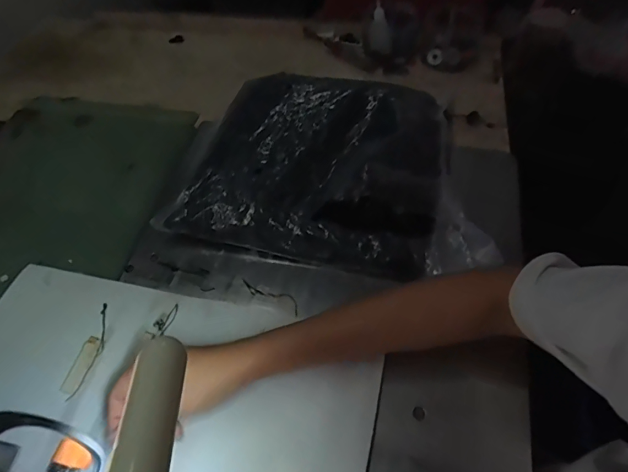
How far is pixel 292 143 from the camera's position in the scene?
49.4 centimetres

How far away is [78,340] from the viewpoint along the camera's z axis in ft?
1.375

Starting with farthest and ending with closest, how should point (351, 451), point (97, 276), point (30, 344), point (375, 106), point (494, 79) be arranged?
point (494, 79)
point (375, 106)
point (97, 276)
point (30, 344)
point (351, 451)

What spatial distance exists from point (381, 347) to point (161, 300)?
0.226m

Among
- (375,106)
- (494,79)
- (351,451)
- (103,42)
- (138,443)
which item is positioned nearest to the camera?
(138,443)

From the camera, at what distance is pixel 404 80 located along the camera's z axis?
25.08 inches

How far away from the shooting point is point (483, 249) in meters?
0.421

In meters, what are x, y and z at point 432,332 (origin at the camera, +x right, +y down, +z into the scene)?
(0.103, 0.084, 0.372)

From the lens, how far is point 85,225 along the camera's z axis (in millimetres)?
495

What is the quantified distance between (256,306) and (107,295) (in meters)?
0.159

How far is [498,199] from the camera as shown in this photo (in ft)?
1.515

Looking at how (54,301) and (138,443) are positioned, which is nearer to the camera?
(138,443)

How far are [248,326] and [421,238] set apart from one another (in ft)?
0.622

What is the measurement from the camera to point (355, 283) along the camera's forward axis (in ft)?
1.477

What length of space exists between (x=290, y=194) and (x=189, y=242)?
4.87 inches

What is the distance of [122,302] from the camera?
439 mm

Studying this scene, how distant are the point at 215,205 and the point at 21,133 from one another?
12.80 inches

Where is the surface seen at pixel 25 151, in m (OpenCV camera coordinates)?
(-0.364, -0.106, 0.544)

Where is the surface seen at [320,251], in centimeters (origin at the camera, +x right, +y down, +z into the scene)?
(0.7, 1.6, 43.9)

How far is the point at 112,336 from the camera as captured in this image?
0.419 m

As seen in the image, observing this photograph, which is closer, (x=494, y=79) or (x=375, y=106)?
(x=375, y=106)

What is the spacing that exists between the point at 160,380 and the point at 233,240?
0.266 m

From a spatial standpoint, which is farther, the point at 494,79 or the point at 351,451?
the point at 494,79
